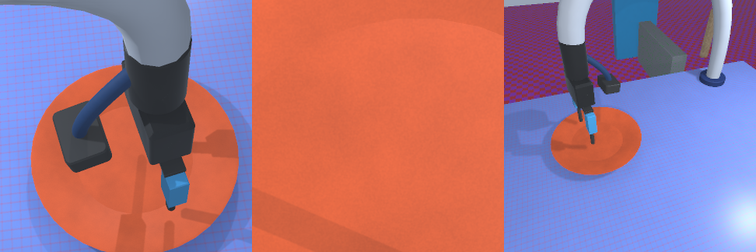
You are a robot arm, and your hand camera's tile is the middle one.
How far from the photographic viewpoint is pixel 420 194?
5.43 inches

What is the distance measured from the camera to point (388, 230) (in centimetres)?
13.8

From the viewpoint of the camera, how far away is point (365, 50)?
0.13 metres

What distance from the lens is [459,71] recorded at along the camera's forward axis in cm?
13.4

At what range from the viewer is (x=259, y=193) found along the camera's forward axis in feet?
0.43

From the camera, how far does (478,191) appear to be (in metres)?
0.14

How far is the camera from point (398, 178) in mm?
136

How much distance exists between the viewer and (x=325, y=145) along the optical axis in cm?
13.3

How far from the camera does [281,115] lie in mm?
130
